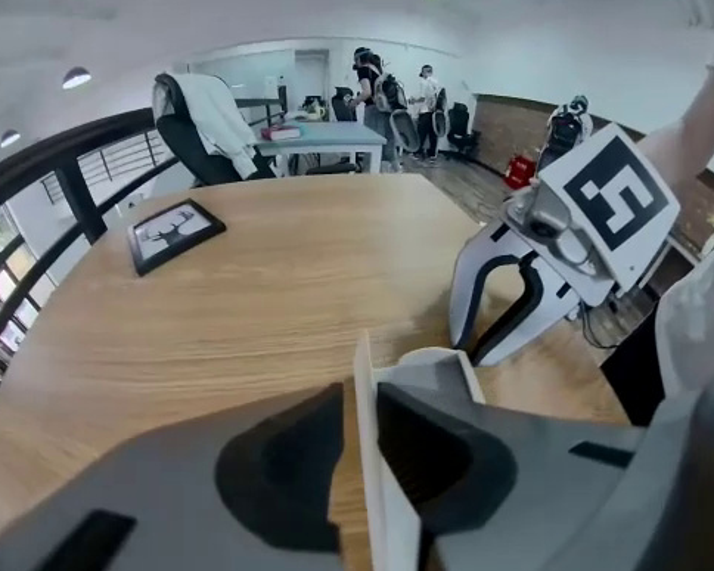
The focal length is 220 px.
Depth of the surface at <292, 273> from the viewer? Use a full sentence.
The distance from the camera to the surface at <292, 273> is 26.0cm.
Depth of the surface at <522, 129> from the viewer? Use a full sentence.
The distance from the camera to the surface at <522, 129> is 257.3cm.
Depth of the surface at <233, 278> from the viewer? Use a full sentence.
The distance from the camera to the surface at <233, 278> is 25.1cm.
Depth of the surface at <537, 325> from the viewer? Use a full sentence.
The distance from the camera to the surface at <537, 325> is 14.2cm.
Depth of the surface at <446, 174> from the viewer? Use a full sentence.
The distance from the camera to the surface at <446, 174> is 311.6cm.
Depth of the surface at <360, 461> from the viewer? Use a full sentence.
The distance from the camera to the surface at <360, 461> is 13.2cm.
